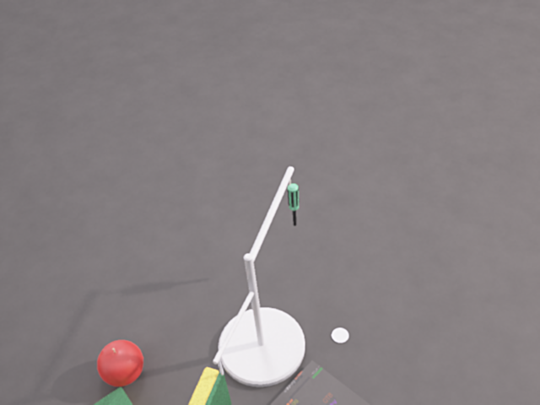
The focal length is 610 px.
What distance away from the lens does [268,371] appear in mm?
880

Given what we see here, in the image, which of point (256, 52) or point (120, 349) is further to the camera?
point (256, 52)

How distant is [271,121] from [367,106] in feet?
0.686

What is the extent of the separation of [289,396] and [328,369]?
0.244ft

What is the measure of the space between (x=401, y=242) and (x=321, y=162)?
0.802 feet

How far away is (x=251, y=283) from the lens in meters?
0.794

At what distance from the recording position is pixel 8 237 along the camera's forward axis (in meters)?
1.116

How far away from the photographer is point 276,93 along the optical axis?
136.2cm

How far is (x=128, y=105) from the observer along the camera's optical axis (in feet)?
4.485

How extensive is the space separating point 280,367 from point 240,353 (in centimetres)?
6.3

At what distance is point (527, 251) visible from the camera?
101.3 centimetres

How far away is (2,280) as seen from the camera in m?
1.048

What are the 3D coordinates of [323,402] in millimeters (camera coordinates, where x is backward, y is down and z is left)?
(-844, 276, -74)

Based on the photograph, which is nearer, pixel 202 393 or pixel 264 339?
pixel 202 393

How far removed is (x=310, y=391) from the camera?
0.856m

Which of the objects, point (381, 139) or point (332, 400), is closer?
point (332, 400)

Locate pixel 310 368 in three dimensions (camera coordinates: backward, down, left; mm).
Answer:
(-881, 239, -58)
